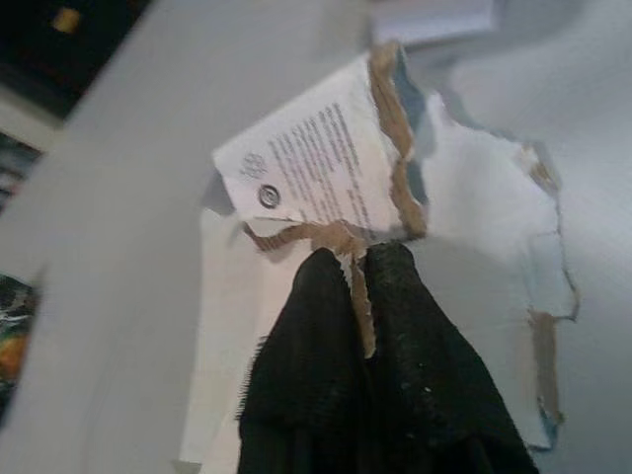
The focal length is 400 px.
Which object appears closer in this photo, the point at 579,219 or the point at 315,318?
the point at 315,318

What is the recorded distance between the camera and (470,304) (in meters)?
0.095

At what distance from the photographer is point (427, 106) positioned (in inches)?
4.69

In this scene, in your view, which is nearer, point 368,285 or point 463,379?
point 463,379

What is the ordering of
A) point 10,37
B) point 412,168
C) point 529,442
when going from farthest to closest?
point 10,37
point 412,168
point 529,442

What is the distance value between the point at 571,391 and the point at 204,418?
0.115 m

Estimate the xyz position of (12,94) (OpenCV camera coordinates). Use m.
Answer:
(-0.652, -0.304, 0.847)

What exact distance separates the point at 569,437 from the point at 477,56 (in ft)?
0.378

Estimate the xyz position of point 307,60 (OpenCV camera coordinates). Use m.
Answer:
(-0.006, -0.087, 0.197)

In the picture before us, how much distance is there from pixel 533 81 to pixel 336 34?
0.104 metres

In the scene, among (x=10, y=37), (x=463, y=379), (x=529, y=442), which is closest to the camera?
(x=463, y=379)

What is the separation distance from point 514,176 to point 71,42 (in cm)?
99.8

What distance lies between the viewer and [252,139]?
0.136m

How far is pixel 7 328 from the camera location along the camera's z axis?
0.270 m

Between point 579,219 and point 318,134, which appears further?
point 318,134

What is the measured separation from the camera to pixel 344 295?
0.258 feet

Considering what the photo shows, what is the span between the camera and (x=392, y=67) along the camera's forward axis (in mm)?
110

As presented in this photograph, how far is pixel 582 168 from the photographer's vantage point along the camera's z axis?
0.099m

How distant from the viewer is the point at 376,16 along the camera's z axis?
14.5cm

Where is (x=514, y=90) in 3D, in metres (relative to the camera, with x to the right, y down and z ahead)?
(0.059, -0.044, 0.120)

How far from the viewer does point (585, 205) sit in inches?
3.76

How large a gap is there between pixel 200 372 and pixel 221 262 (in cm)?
4.5

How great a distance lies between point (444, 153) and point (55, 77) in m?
1.009
